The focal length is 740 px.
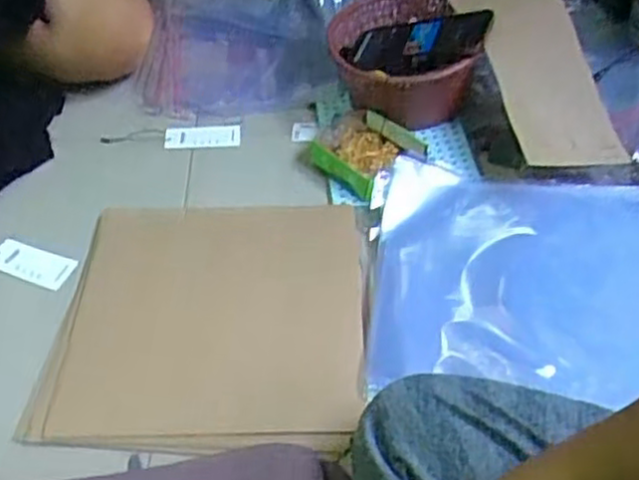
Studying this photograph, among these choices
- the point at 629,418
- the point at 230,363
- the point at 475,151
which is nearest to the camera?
the point at 629,418

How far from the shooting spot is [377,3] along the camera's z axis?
864 mm

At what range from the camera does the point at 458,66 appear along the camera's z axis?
77.9 centimetres

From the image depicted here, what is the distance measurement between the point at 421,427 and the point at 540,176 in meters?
0.380

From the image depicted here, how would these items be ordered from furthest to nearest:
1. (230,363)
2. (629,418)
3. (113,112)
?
1. (113,112)
2. (230,363)
3. (629,418)

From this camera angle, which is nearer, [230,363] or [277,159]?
[230,363]

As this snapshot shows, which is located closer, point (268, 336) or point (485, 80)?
point (268, 336)

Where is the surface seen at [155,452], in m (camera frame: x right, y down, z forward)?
(-0.130, 0.169, 0.588)

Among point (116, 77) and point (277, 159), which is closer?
point (277, 159)

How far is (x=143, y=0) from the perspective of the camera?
0.967 meters

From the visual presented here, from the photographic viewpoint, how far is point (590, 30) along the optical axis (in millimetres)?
929

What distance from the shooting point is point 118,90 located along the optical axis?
94.5 centimetres

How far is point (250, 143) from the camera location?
2.850 ft

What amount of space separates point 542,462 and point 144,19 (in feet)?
2.560

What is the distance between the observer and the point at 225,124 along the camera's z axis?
2.890ft

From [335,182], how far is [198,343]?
0.232 m

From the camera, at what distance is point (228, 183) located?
2.810 feet

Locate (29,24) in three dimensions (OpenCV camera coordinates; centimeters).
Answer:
(-34.0, -25.2, 86.5)

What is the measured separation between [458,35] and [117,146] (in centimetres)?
40.9

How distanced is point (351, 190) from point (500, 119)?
0.187m

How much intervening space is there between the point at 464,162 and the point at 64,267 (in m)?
0.425

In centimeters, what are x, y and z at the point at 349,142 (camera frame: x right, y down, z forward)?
(3.4, -11.0, 83.4)

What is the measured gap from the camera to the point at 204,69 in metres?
0.944
